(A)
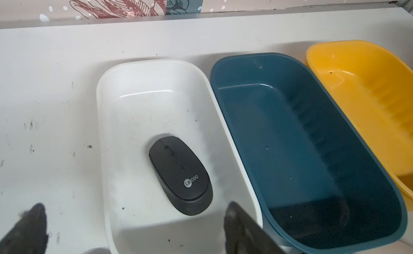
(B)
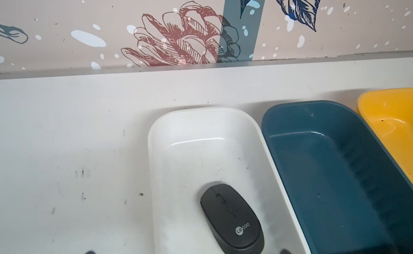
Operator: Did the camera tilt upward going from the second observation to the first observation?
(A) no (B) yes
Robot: (A) no
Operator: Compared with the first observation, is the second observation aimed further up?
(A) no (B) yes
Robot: (B) yes
